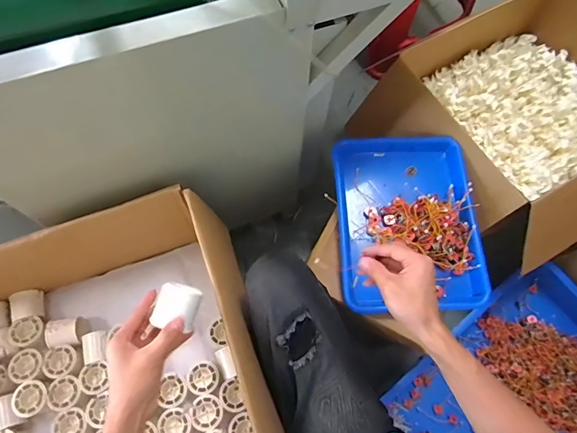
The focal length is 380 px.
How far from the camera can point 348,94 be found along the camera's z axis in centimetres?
123.9

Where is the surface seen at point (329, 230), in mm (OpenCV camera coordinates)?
(79, 26, 733)

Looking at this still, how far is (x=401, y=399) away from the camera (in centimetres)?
91.0

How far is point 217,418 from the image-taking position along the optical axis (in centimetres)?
65.3

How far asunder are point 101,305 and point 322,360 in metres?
0.481

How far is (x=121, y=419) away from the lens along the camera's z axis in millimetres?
410

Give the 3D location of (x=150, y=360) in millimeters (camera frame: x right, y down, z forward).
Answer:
(-157, 164, 440)

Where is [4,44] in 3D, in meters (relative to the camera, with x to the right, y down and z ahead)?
(-0.401, -0.242, 0.547)

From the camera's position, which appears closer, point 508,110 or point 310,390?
point 310,390

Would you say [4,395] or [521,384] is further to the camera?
[521,384]

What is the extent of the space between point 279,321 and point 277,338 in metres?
0.024

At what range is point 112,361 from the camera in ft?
1.462

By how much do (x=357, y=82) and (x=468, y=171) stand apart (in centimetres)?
57.4

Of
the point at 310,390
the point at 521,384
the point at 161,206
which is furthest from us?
the point at 521,384

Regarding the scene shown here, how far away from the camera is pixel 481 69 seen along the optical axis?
97.8 cm

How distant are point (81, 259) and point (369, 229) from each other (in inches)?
20.03

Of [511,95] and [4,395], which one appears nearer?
[4,395]

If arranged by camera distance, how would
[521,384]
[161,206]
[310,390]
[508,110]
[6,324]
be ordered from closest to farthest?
1. [310,390]
2. [161,206]
3. [6,324]
4. [521,384]
5. [508,110]

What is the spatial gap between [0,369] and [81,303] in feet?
0.537

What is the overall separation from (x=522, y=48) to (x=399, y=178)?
619 mm

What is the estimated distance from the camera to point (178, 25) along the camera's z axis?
1.453ft

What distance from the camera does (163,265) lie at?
0.834 metres

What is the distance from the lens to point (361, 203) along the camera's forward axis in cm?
73.5
